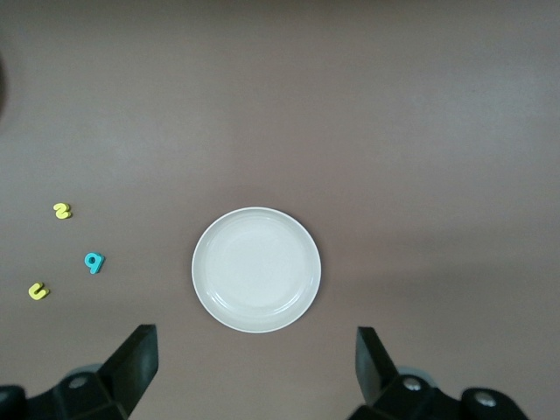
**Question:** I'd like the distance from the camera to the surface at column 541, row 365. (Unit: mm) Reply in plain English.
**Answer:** The range from the camera to the surface at column 541, row 365 is 551mm.

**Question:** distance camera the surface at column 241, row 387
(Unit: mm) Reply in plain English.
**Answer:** The distance between the lens and the surface at column 241, row 387 is 564mm.

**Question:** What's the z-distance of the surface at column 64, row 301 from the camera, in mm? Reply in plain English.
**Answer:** Along the camera's viewing axis, the surface at column 64, row 301 is 554mm out.

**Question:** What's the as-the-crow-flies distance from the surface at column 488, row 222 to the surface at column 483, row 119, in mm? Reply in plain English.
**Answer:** The real-world distance between the surface at column 488, row 222 and the surface at column 483, row 119 is approximately 161mm.

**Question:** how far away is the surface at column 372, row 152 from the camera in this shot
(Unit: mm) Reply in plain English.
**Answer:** The surface at column 372, row 152 lies at roughly 525mm from the camera.

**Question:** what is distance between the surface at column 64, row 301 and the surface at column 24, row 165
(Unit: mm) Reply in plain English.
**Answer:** Straight-line distance, the surface at column 64, row 301 to the surface at column 24, row 165: 228mm.

